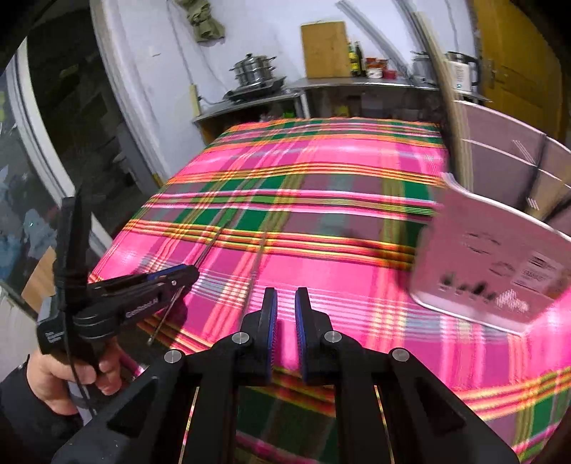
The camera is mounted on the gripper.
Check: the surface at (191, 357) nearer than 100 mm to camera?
yes
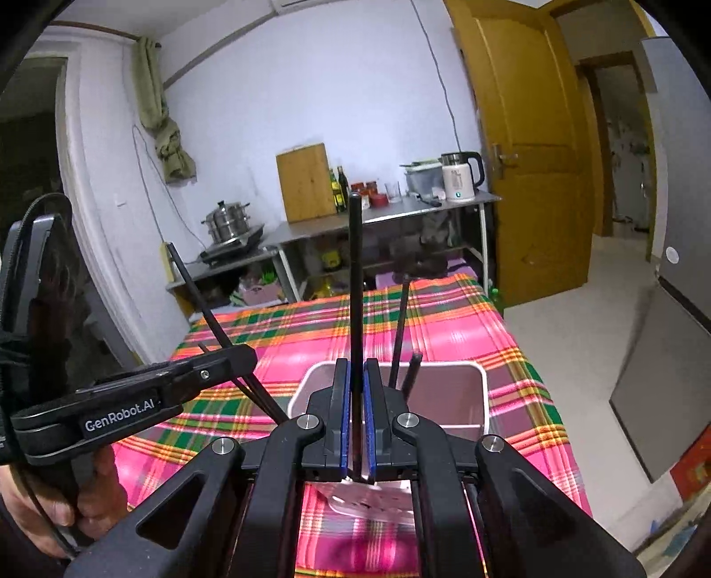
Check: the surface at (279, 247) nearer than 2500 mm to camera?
yes
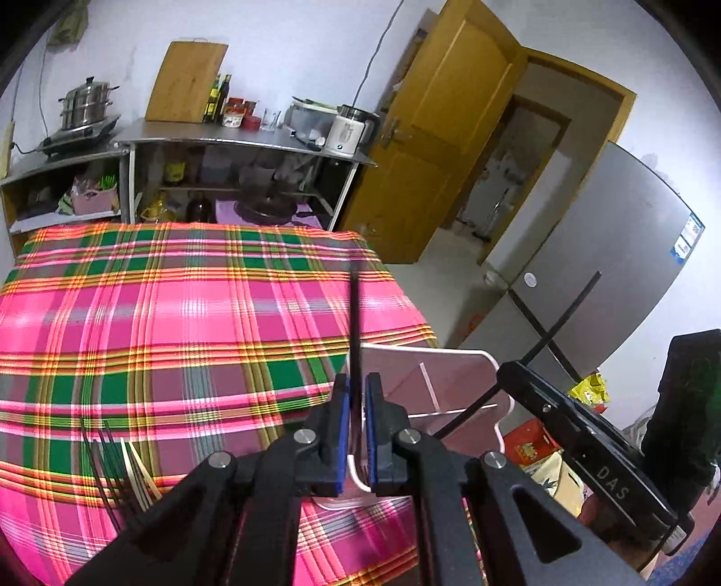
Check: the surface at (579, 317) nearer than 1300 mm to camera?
yes
